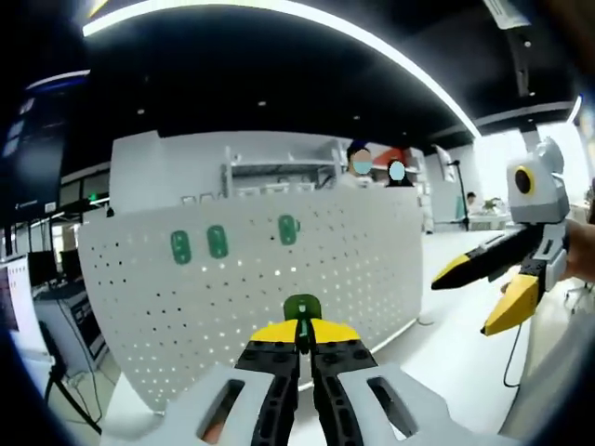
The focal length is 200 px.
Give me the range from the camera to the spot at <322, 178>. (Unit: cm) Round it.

Approximately 315 cm.

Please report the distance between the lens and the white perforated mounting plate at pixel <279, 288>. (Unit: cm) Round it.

About 29 cm from the camera.

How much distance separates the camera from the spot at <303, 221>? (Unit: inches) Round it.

Somewhere near 12 in.

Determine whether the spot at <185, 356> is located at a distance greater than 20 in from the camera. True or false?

False.

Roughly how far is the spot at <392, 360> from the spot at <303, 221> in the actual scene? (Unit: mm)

About 361 mm, straight-line.

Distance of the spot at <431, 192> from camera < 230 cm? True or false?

False.

